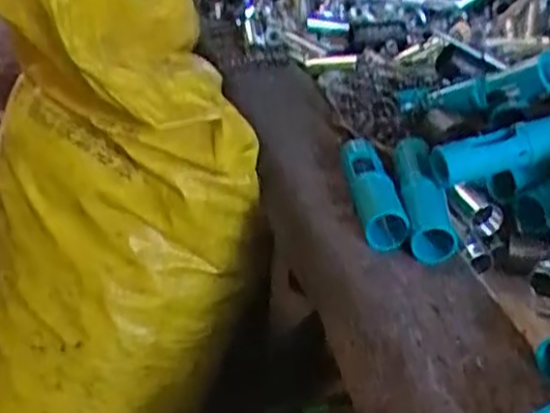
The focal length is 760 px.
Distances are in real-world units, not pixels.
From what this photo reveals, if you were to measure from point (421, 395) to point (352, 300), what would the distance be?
0.360ft

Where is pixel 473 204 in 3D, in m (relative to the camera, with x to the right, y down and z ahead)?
(0.140, -0.002, 0.542)

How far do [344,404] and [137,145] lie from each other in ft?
0.981

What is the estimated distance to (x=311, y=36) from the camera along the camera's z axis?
35.29 inches

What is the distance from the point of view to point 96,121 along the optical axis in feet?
2.109

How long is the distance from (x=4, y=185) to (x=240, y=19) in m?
0.308

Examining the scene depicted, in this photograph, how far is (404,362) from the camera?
43.8cm

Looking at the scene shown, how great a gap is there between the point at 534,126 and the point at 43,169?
0.418 metres

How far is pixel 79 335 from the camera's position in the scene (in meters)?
0.704

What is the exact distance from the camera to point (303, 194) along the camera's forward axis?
0.642m

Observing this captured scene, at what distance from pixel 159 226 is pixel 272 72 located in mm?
232

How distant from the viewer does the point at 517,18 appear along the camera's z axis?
898 mm

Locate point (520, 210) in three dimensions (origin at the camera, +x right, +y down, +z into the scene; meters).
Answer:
(0.172, 0.003, 0.535)

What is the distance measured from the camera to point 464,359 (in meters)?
0.425

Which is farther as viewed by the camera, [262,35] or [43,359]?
[262,35]

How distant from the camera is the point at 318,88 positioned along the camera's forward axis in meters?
0.787

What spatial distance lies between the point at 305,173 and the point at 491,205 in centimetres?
22.3

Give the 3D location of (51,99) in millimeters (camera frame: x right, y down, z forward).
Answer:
(-200, -96, 679)

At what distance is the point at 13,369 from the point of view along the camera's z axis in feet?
2.418

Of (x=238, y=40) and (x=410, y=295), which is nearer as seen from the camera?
(x=410, y=295)

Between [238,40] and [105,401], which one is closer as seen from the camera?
[105,401]

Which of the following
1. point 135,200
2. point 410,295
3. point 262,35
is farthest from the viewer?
point 262,35

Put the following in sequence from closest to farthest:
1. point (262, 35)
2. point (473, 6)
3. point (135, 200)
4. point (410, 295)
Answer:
point (410, 295), point (135, 200), point (262, 35), point (473, 6)
